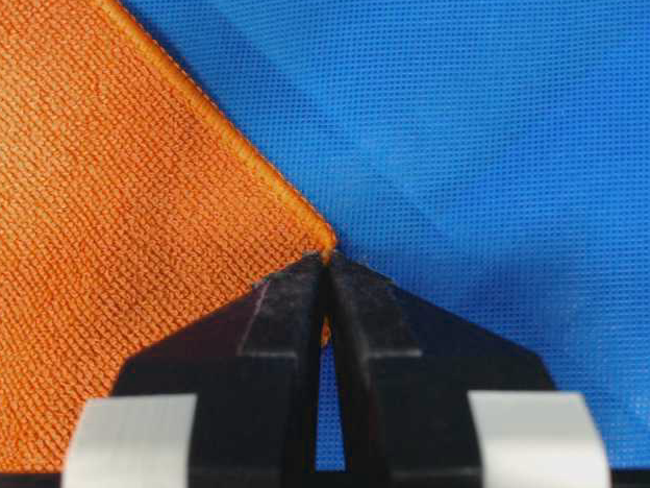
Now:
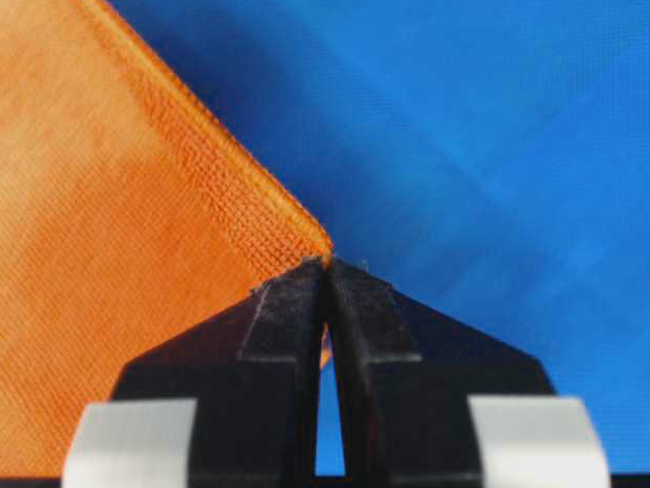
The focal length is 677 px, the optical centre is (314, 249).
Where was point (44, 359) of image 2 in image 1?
out of view
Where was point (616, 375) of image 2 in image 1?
hidden
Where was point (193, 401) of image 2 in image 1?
on the gripper
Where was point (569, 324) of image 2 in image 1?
hidden
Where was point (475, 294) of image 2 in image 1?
hidden
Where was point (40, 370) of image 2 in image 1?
out of view
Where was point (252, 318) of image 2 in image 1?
on the gripper
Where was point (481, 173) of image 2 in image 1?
[442, 207]
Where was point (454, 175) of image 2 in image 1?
[409, 209]
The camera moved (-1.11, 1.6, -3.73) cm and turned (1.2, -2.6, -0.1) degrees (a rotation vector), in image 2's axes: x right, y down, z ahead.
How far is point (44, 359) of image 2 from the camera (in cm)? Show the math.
In image 1: out of view, so can't triangulate
Depth ≈ 19.2 cm
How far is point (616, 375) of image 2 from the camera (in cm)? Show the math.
In image 1: hidden, so can't triangulate
Depth ≈ 19.0 cm
